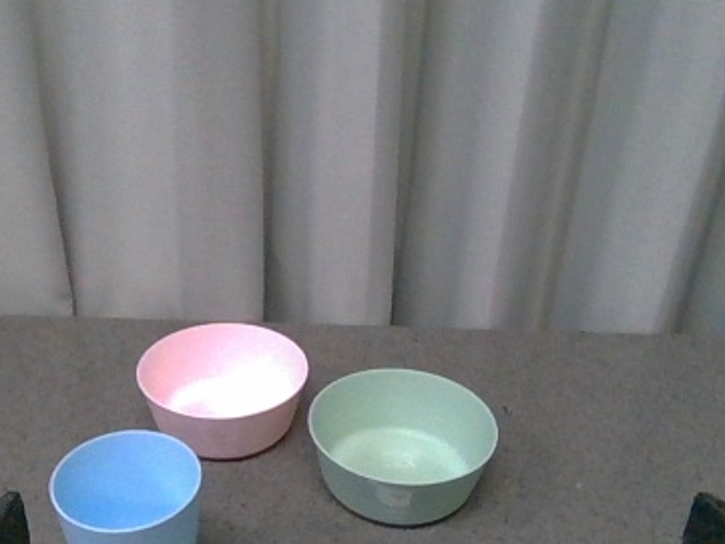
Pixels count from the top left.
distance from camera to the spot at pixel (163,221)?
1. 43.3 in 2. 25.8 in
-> 2. 25.8 in
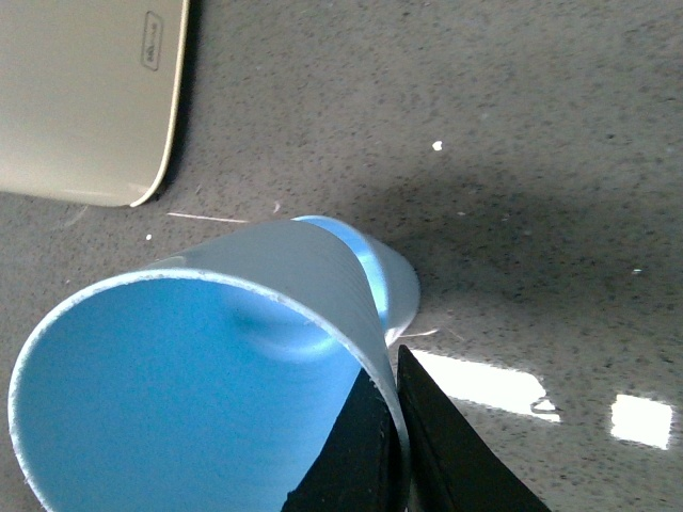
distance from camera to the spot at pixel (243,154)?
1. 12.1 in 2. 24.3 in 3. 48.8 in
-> 1. 12.1 in
